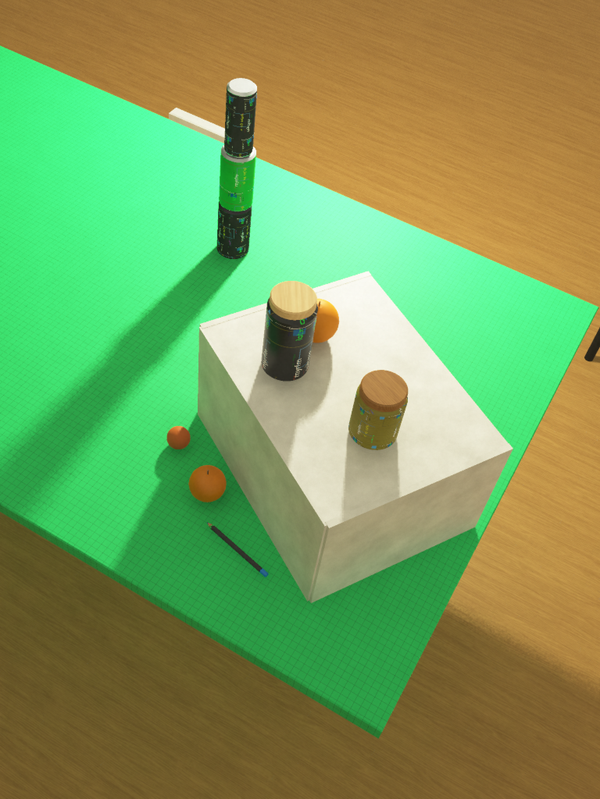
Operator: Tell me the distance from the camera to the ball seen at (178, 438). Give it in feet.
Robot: 4.9 feet.
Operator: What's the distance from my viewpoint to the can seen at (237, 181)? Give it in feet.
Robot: 5.5 feet.
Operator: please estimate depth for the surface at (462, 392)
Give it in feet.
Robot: 4.5 feet.
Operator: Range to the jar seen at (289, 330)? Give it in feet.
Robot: 4.1 feet.
